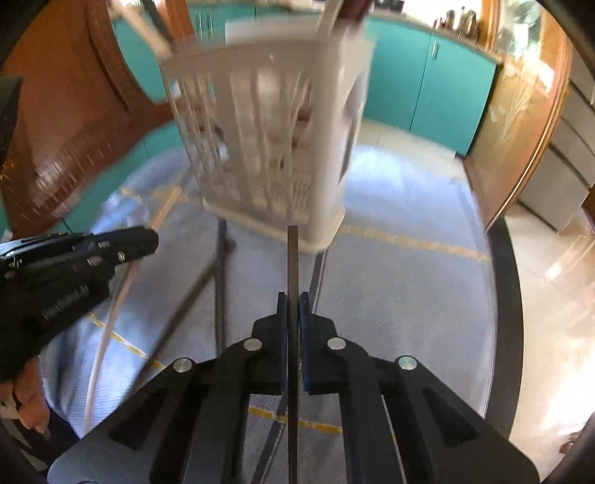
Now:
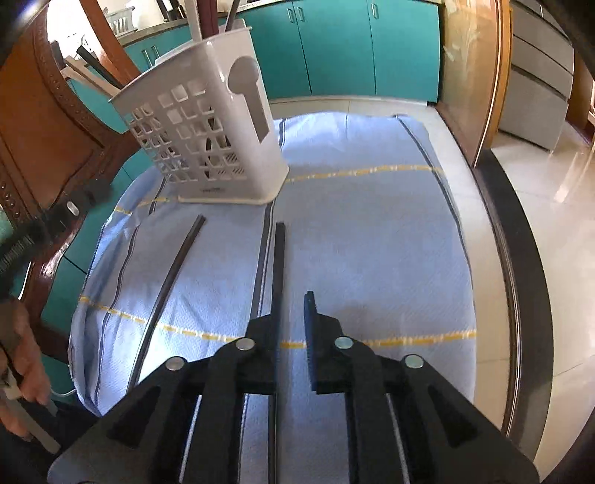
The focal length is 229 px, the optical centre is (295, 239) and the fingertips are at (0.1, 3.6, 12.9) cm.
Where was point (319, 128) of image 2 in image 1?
[381, 174]
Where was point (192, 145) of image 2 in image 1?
[253, 152]
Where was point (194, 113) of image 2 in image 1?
[276, 117]
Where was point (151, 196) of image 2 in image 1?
[169, 187]
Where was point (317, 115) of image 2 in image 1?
[377, 155]
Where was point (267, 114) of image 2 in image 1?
[353, 146]
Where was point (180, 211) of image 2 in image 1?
[203, 221]
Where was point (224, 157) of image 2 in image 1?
[292, 182]
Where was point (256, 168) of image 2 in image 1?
[325, 210]
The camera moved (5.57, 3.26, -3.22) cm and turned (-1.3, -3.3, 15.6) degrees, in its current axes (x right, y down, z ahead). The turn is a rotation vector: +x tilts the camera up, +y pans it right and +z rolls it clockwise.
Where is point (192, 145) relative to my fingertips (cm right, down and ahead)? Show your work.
Same point in image 1: (253, 152)
Lens distortion: too large to triangulate
Depth ≈ 17.2 cm
Right of the camera ≈ -8.9 cm
Down from the camera ≈ -8.2 cm
Offset = (right, down, depth) - fingertips = (-8.9, -8.2, 17.2) - (0.1, 3.6, 12.9) = (-9.0, -11.8, 4.3) cm
Is that point where the fingertips would close? no
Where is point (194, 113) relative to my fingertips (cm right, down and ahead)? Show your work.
Same point in image 1: (276, 117)
Lens distortion: too large to triangulate
Depth ≈ 14.3 cm
Right of the camera ≈ -7.7 cm
Down from the camera ≈ -9.6 cm
Offset = (right, down, depth) - fingertips = (-7.7, -9.6, 14.3) - (0.1, 3.6, 12.9) = (-7.8, -13.2, 1.4) cm
Is that point where the fingertips would close? no
